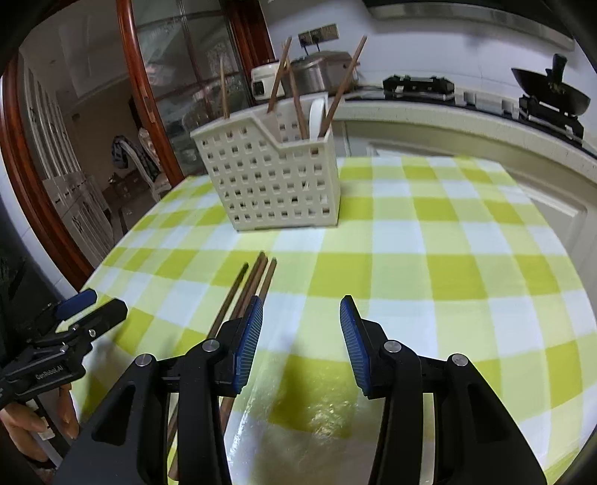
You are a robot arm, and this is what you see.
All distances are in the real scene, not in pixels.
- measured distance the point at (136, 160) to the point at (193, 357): 235 centimetres
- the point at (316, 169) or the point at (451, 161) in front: the point at (316, 169)
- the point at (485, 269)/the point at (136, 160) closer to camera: the point at (485, 269)
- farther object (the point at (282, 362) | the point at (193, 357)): the point at (282, 362)
